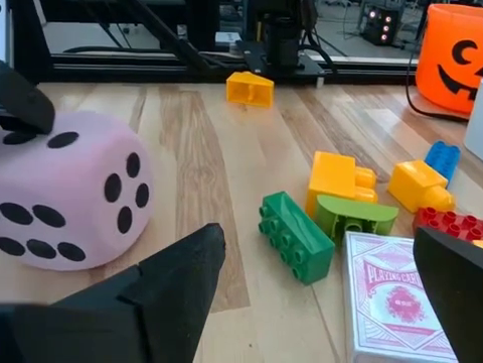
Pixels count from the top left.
Approach-axis distance from fingertips to the green block at (x=296, y=235), please. Tell me briefly. Close to 95 millimetres.
Looking at the image, how far left or right of the fingertips is the green block at (x=296, y=235)? Tell me briefly. Looks like 6 millimetres left.
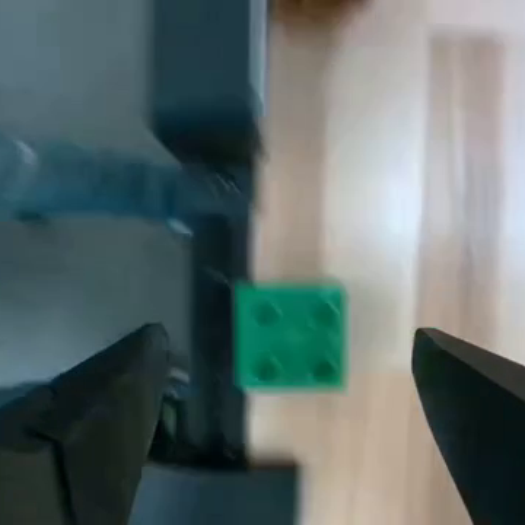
Approach-axis distance from fingertips to the dark frame bar at (x=218, y=292), please. Tell me briefly. Close to 47 millimetres.
Looking at the image, how far left or right of the fingertips is the dark frame bar at (x=218, y=292)? Tell me briefly. Looks like 20 millimetres left.
